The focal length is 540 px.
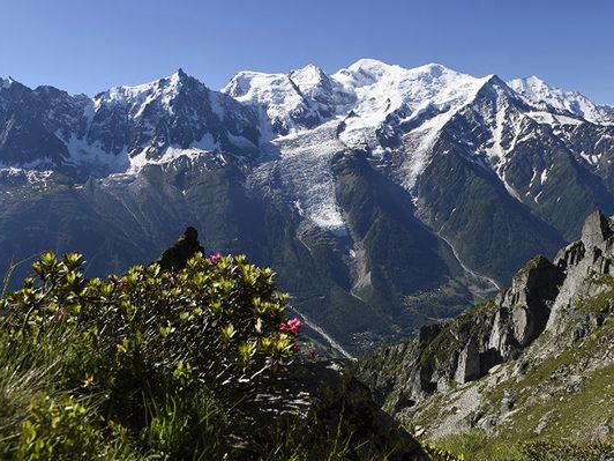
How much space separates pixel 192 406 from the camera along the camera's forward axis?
18.3ft

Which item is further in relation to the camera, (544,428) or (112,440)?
(544,428)

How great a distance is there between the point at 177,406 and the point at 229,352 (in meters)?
1.26

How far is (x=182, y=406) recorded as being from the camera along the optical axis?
548cm

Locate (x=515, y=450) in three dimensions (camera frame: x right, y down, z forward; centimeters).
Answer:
(598, 629, 1537)

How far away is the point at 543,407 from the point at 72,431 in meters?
84.3

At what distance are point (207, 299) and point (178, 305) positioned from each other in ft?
1.51

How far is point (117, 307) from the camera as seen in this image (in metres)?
7.55

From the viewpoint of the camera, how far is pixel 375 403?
329 inches

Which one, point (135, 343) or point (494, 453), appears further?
point (494, 453)

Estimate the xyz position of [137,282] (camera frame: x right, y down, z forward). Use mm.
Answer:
(-2527, 779, 8175)

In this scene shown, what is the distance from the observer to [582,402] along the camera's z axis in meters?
67.7

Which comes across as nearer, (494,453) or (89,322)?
(89,322)

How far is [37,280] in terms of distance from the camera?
7864 millimetres

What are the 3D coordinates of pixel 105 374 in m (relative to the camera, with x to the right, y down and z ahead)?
(-2.20, 1.58, 5.99)

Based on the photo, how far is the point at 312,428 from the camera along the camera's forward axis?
6828mm

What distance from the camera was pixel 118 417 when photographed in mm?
5949

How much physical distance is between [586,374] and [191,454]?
3392 inches

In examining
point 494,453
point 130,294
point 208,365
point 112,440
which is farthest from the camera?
point 494,453

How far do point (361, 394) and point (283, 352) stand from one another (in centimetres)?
227

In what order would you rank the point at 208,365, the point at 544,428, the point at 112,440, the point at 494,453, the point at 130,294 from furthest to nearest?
the point at 544,428 → the point at 494,453 → the point at 130,294 → the point at 208,365 → the point at 112,440

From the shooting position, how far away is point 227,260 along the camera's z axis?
8498mm

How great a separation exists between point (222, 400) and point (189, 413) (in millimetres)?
830
